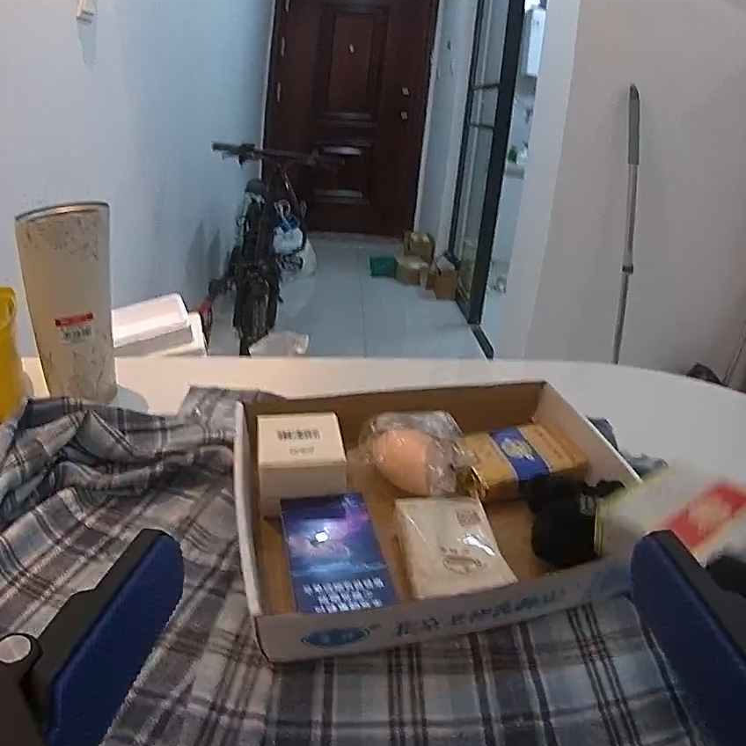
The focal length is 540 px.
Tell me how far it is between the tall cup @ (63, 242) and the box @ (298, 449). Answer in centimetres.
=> Best guess: 24 centimetres.
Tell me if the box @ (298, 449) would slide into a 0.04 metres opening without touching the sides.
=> no
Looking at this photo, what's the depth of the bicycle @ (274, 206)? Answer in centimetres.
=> Somewhere near 238 centimetres.
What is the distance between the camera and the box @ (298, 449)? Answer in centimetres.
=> Close to 31 centimetres.
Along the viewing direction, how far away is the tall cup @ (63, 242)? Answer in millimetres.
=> It's about 338 millimetres away.
